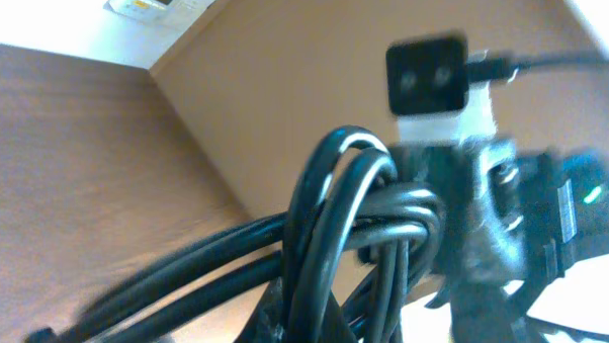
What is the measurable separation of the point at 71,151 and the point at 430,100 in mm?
556

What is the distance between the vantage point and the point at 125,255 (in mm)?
490

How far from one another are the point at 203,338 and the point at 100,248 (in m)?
0.209

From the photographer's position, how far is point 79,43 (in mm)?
634

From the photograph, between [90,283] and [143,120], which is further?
[143,120]

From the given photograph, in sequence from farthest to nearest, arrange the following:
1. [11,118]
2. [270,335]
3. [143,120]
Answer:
[143,120], [11,118], [270,335]

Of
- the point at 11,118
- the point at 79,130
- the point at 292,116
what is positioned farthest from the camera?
the point at 292,116

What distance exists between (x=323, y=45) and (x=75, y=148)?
532 mm

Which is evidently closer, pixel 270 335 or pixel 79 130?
pixel 270 335

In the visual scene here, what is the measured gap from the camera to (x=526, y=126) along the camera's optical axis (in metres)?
0.640

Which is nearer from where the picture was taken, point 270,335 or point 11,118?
point 270,335

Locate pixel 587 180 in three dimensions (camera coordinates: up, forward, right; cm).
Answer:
(-0.6, 20.5, 17.9)

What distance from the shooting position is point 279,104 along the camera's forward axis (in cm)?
80.3

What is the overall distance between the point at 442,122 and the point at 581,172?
104 millimetres

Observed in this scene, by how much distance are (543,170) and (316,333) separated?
173 mm

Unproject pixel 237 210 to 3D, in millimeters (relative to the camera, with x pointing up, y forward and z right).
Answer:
(-98, 813, -166)

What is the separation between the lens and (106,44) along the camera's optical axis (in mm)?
684

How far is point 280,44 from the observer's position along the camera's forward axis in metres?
0.778

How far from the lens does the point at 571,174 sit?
0.209 m

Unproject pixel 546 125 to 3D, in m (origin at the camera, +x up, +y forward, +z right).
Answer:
(0.088, 0.631, 0.470)

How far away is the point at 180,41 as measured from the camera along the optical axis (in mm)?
837

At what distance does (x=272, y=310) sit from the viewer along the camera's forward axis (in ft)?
0.231

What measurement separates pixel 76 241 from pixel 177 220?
19.5 centimetres
